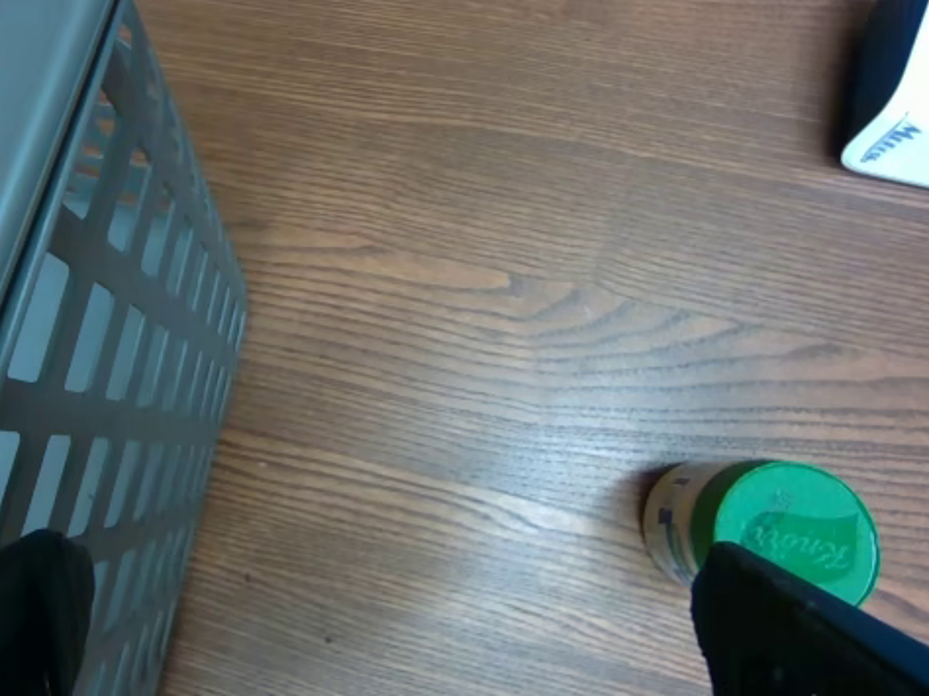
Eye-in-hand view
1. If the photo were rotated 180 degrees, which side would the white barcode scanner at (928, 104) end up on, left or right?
left
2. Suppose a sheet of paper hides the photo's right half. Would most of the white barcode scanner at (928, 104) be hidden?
yes
